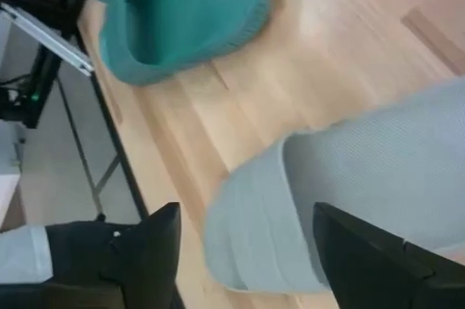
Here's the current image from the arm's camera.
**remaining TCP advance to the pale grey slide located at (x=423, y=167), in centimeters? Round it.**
Roughly 6 centimeters

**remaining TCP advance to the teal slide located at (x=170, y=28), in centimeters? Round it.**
Roughly 25 centimeters

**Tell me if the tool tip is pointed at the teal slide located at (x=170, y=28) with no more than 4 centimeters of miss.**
Nope

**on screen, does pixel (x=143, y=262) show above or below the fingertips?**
Below

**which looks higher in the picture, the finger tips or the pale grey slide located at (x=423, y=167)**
The pale grey slide located at (x=423, y=167)

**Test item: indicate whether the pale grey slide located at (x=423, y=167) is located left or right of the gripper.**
Right

